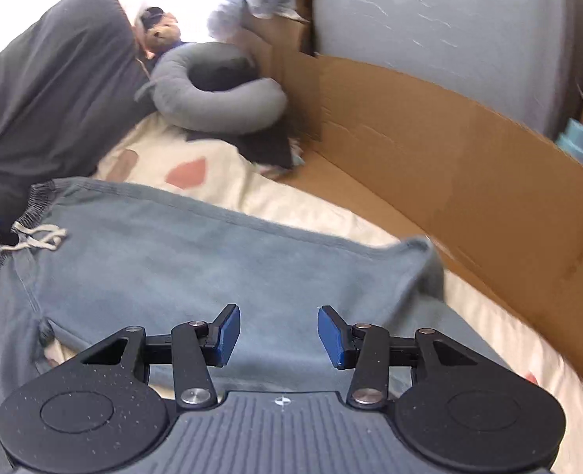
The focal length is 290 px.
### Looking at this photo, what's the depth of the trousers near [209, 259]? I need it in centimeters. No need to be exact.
36 centimeters

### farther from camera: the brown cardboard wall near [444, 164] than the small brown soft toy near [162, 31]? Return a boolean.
False

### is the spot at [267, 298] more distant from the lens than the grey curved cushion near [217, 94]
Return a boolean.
False

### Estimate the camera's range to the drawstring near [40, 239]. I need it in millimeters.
392 millimeters

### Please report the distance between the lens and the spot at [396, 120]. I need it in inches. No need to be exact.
16 inches

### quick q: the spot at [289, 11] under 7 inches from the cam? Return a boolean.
False

